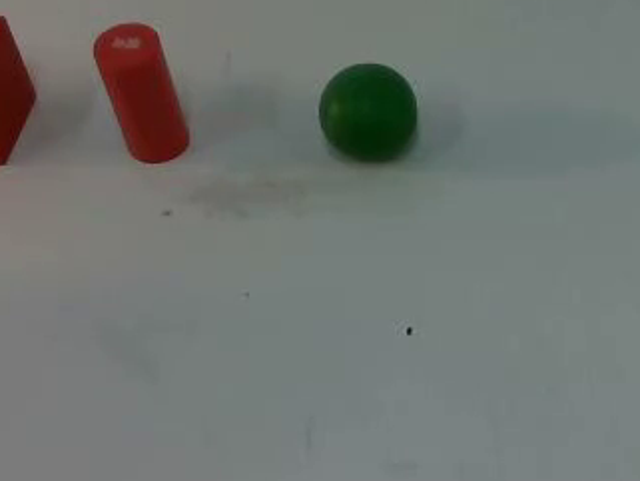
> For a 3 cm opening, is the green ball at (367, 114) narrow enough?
no
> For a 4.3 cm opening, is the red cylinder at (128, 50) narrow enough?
yes
